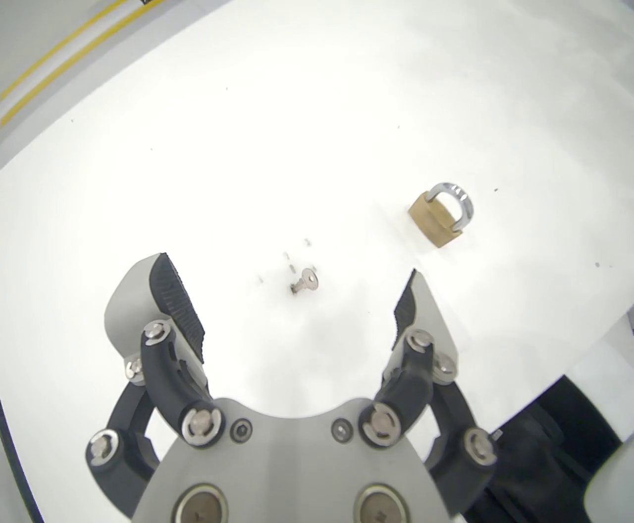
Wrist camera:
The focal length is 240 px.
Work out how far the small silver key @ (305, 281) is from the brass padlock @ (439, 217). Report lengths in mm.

123 millimeters

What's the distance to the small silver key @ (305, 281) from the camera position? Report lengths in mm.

214 millimeters

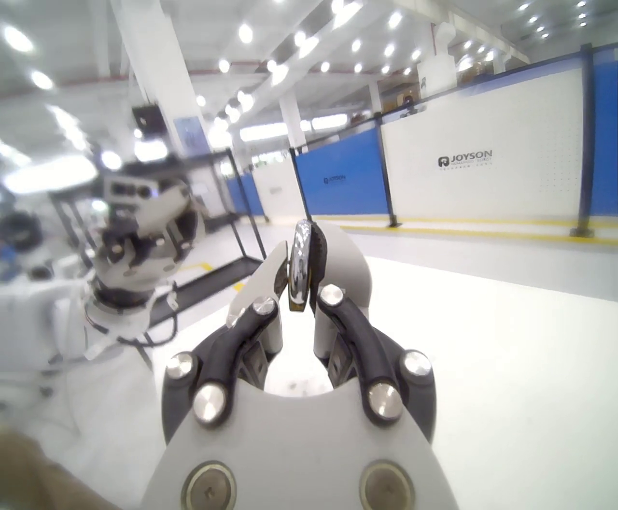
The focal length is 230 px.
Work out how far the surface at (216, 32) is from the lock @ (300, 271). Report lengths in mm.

4310 millimeters

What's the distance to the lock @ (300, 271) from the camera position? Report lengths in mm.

111 millimeters

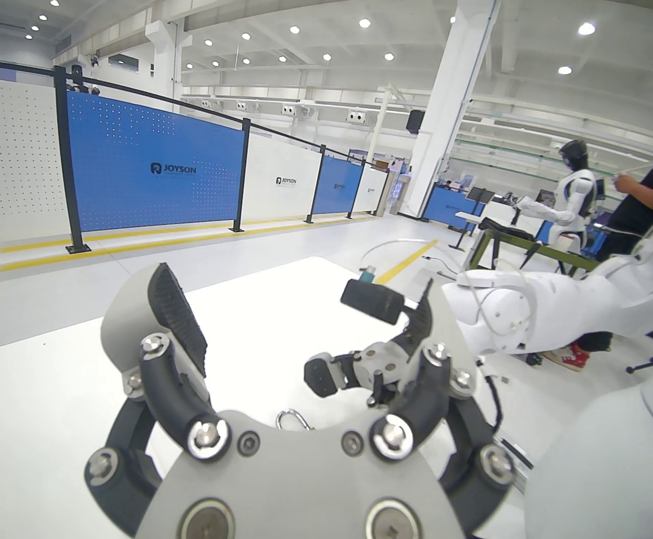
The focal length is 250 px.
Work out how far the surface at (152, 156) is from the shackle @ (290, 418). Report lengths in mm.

2224 millimeters

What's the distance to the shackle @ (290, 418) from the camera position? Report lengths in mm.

335 millimeters

